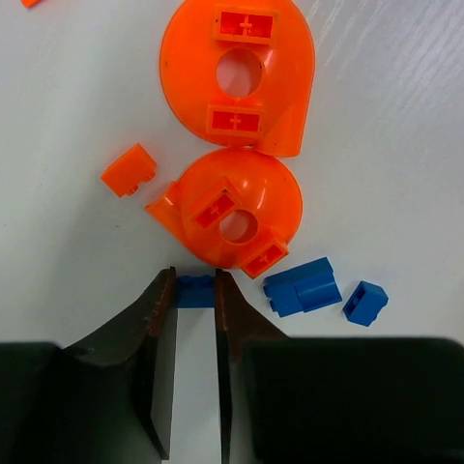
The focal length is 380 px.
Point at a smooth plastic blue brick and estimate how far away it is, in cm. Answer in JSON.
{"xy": [362, 309], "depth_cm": 15.1}
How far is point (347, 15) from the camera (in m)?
0.109
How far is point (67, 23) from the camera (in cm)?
11.0
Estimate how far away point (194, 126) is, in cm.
11.7
